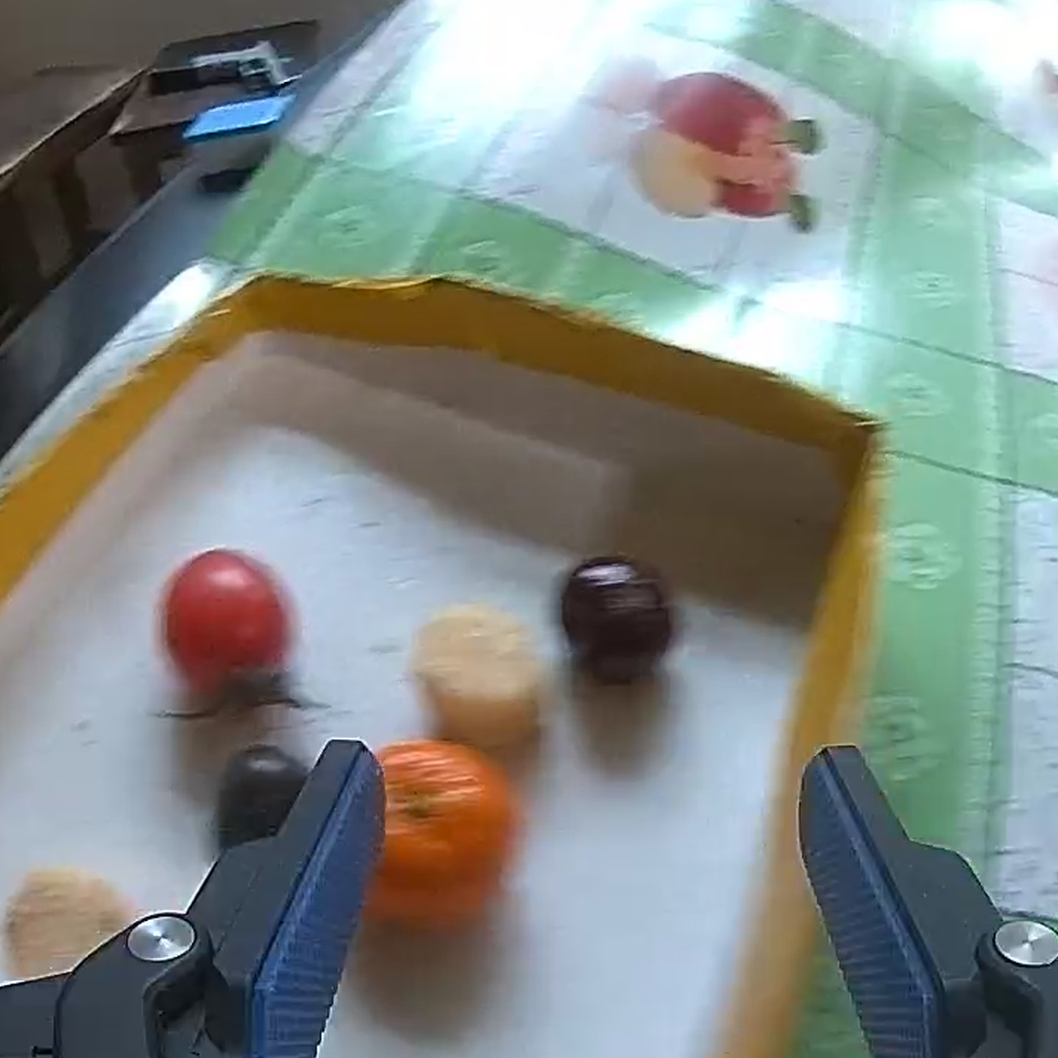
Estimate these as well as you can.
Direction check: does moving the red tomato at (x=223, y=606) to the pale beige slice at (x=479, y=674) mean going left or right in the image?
Right.
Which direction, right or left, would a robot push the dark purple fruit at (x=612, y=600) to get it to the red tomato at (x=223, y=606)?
Left.
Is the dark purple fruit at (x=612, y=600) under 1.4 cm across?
No.
